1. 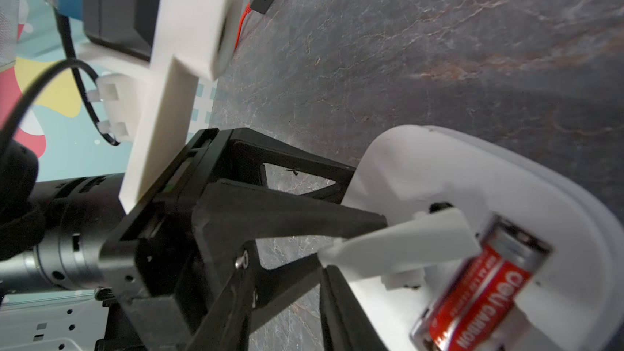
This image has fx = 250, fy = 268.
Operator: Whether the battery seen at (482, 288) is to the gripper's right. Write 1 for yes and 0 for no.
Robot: 1
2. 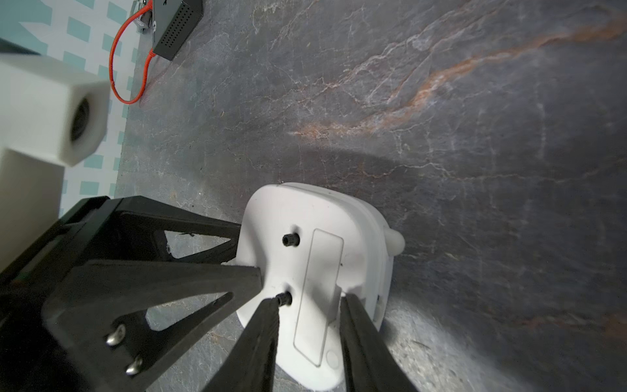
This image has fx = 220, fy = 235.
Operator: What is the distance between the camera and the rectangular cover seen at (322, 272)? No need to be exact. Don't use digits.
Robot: Eleven centimetres
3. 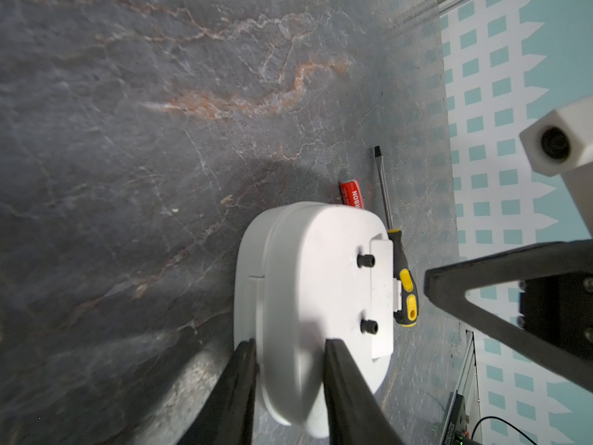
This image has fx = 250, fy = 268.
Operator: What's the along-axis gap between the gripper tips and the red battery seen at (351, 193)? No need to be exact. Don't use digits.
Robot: Eleven centimetres
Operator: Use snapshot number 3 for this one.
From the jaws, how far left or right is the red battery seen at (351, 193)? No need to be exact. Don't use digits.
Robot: Right five centimetres
